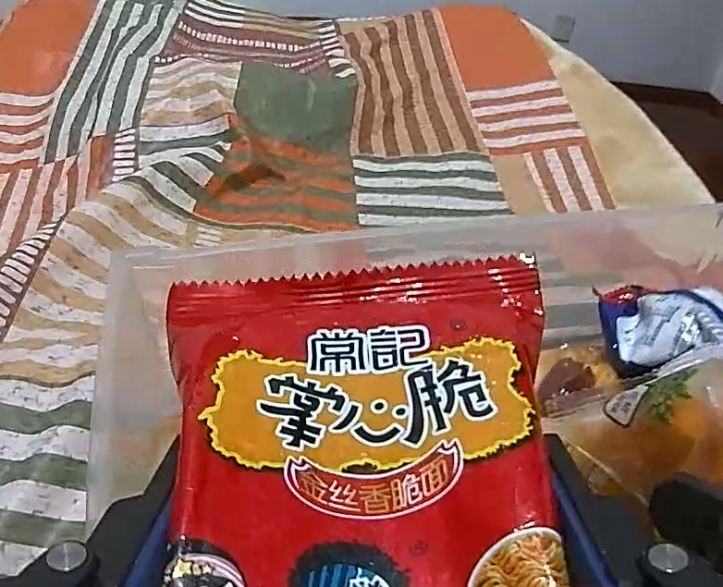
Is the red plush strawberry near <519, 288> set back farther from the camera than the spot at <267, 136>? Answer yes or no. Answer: not in this picture
